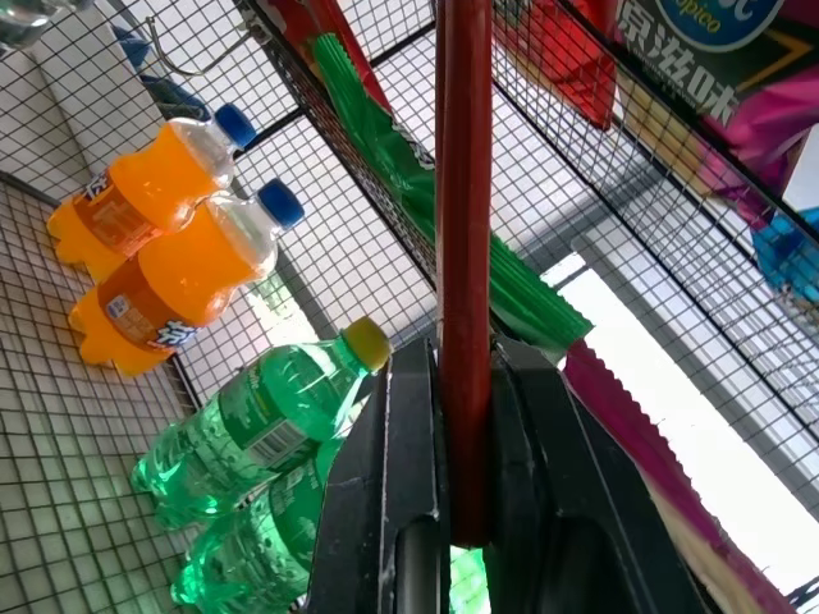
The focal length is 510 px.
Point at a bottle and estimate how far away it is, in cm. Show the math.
Pixel: (143, 198)
Endpoints: (60, 259), (248, 120)
Apparent size = √((248 - 60)² + (259 - 120)²) = 234 px
Physical size ≈ 16.3 cm
Depth = focal length · physical size / apparent size = 510 · 16.3 / 234 = 35.5 cm
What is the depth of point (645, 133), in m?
0.290
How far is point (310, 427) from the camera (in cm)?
26.5
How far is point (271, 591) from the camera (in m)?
0.250
